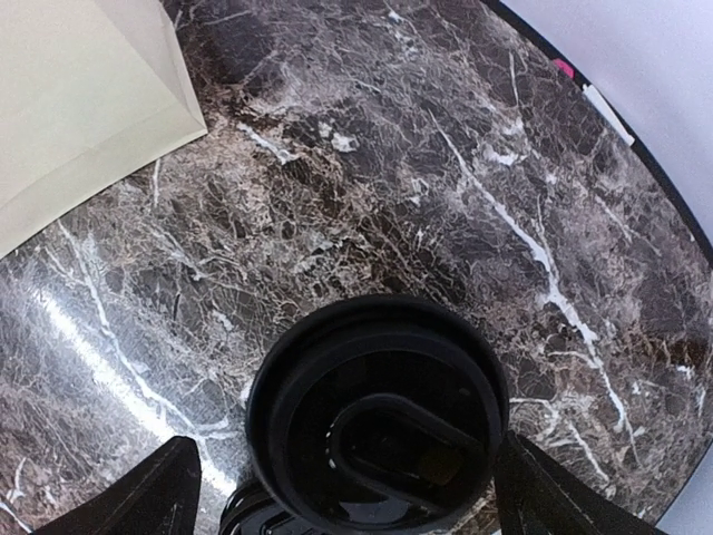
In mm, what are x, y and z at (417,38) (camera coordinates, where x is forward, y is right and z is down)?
(233, 50, -162)

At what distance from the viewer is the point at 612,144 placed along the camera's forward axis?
237mm

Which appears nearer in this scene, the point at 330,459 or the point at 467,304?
the point at 330,459

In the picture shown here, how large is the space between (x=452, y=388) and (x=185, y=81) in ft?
0.750

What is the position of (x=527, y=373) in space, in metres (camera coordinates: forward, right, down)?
(0.229, 0.121, 0.071)

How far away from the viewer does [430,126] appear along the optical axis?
231 mm

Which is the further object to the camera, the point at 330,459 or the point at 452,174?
the point at 452,174

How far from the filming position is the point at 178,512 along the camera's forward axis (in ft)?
0.262

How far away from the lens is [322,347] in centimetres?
10.6

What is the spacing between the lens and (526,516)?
0.247 ft

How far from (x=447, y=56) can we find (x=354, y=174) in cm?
11.3

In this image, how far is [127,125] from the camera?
170 millimetres

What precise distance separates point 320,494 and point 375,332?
0.183 ft

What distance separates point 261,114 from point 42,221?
173 mm

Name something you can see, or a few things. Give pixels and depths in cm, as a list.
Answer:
- black lid (379, 412): 10.3 cm

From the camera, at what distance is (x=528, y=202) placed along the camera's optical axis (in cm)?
23.2

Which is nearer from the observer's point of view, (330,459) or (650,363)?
(330,459)

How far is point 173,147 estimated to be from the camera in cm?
22.2
